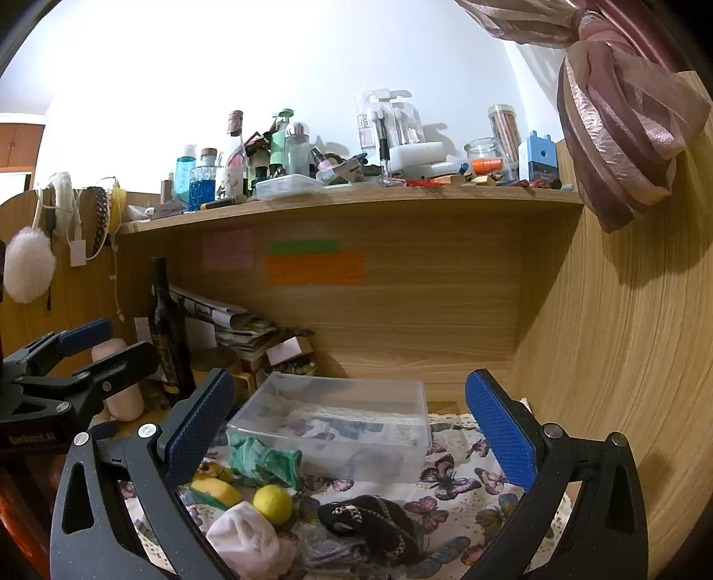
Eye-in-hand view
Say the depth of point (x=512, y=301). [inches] Its depth is about 19 inches.
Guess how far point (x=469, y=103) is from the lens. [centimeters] Point (x=469, y=103) sits about 43 centimeters away.
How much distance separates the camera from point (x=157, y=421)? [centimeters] About 38 centimeters.
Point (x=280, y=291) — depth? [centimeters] Roughly 57 centimeters from the viewpoint.
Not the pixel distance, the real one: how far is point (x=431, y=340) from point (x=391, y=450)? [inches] They're about 11 inches apart.
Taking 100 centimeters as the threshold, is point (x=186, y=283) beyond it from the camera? Nope.
